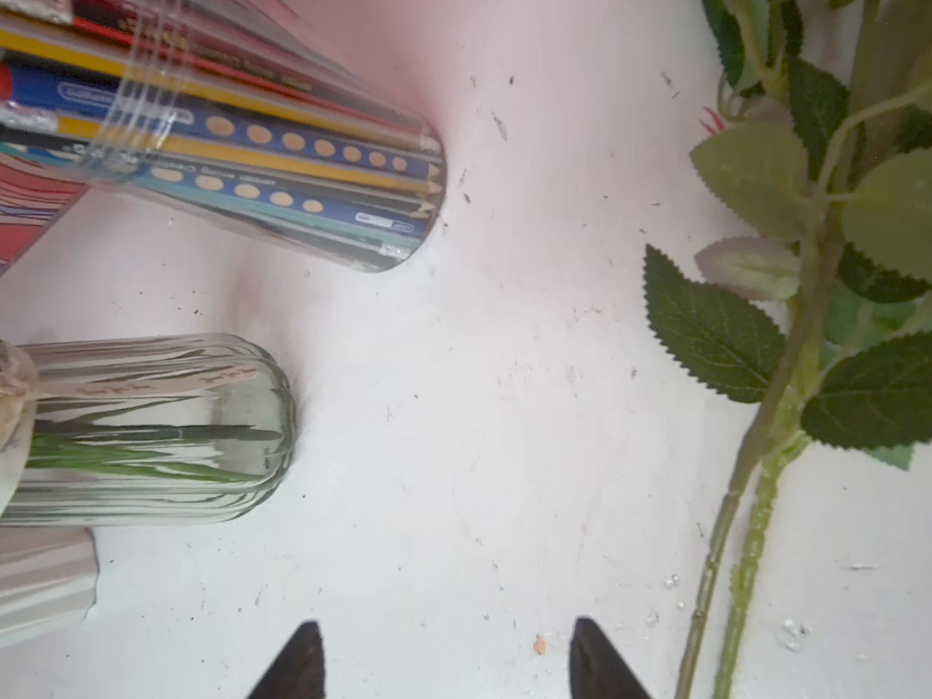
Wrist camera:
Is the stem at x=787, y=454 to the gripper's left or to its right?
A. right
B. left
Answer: A
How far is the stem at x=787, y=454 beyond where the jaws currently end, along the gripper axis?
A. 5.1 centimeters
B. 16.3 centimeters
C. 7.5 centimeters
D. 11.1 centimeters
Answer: C
